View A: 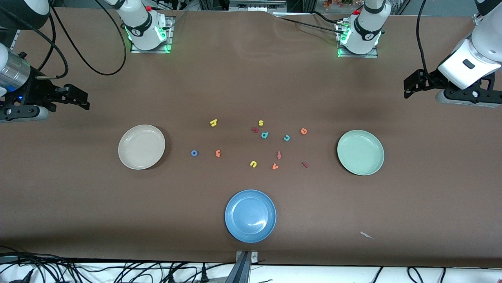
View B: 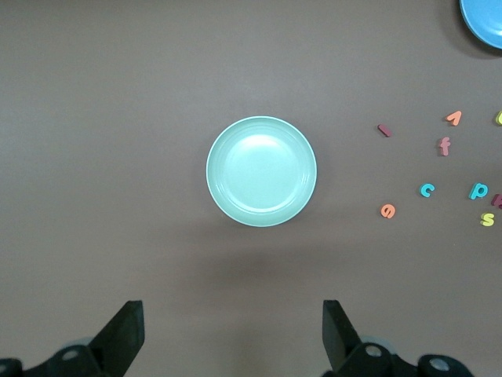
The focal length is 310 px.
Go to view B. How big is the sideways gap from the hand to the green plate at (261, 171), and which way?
25 mm to the right
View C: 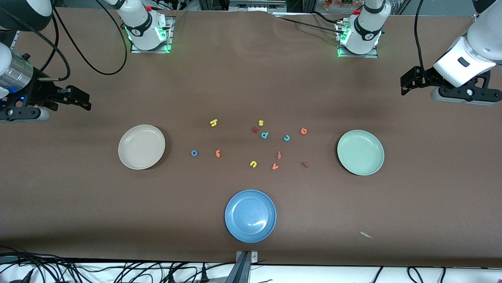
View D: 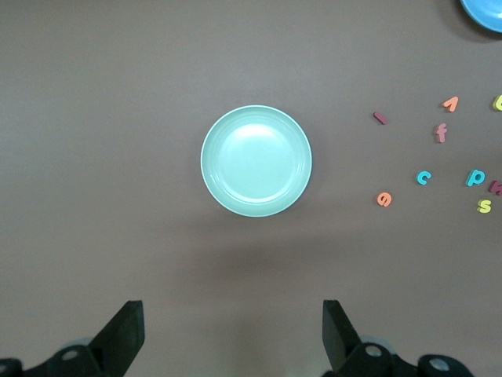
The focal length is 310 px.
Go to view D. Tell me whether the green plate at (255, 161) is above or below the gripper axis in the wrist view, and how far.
82 mm up
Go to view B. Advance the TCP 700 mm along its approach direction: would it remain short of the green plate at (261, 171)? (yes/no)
no
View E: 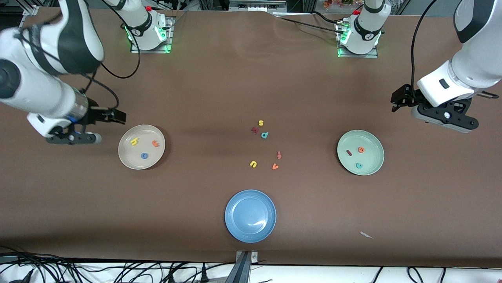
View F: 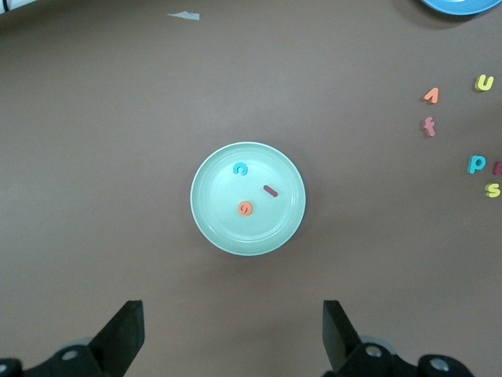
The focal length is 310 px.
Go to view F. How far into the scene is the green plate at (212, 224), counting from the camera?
539 mm
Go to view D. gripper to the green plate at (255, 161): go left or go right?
right
